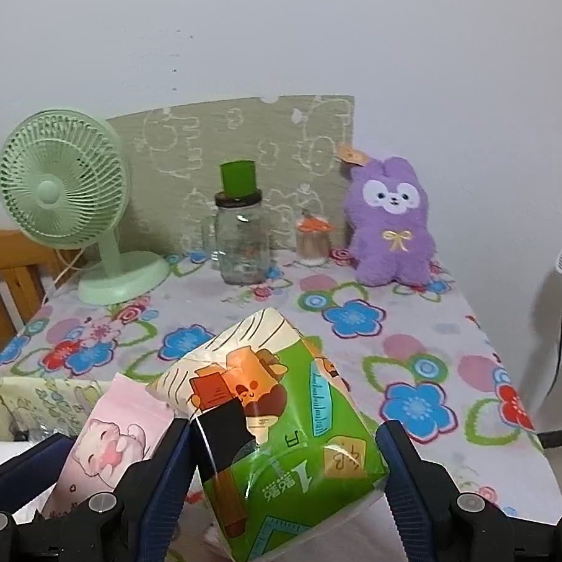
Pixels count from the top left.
**Question:** If the camera were focused on the green packet at <308, 467>, would switching to the mint-green fan mean focusing nearer?
**Answer:** no

**Question:** If two balls were rolled at equal speed straight from the camera, one to the green packet at <308, 467> and one to the mint-green fan, which object would be hit later, the mint-green fan or the green packet at <308, 467>?
**Answer:** the mint-green fan

**Question:** The arm sets a ruler down so it separates the mint-green fan from the green packet at <308, 467>. Which side of the ruler is the green packet at <308, 467> on in the image, left or right?
**Answer:** right

**Question:** The arm must reach the mint-green fan, starting from the green packet at <308, 467>; which direction across the image is that, left or right?
**Answer:** left

**Question:** If you scatter-plot the objects' pixel coordinates on matplotlib's default y-up axes without inverting them, which of the green packet at <308, 467> or the mint-green fan is plotted higher?
**Answer:** the green packet

